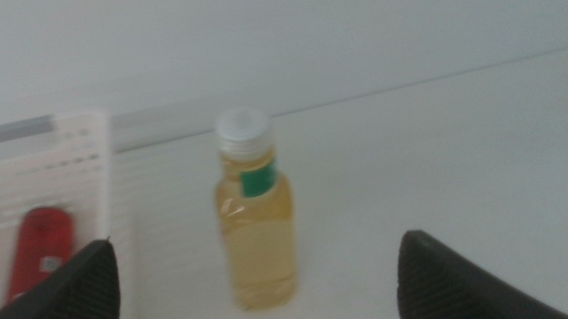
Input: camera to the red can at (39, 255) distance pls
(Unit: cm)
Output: Roughly 44.9 cm.
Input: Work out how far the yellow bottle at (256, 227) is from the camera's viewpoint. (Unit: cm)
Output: It's about 34.1 cm away.
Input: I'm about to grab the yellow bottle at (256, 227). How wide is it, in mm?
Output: roughly 58 mm
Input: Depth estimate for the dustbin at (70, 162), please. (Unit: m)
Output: Depth: 0.481 m.
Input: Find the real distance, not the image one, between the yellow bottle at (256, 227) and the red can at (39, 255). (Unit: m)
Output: Just about 0.238 m.
